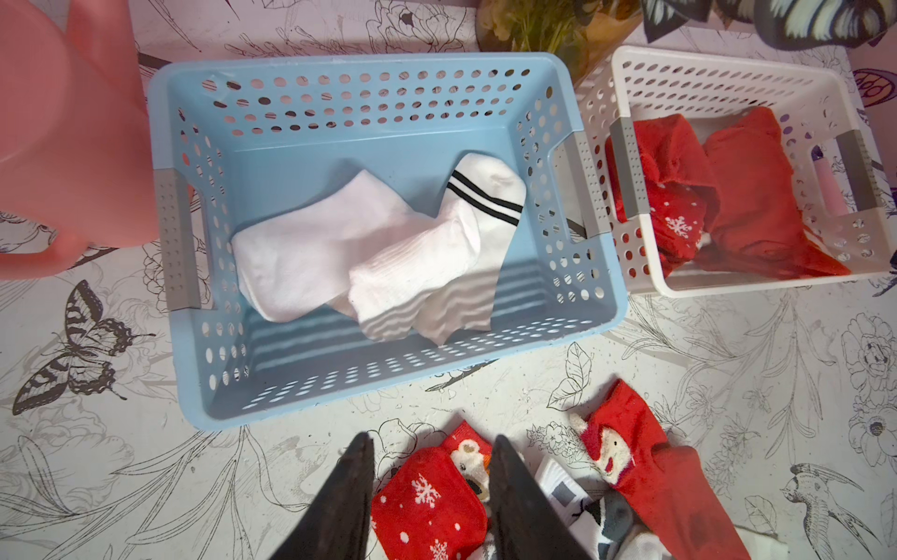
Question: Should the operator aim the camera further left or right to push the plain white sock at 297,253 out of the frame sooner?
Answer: Right

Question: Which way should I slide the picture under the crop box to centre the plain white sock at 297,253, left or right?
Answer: Right

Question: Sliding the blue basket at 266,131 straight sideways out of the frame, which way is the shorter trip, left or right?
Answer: Left

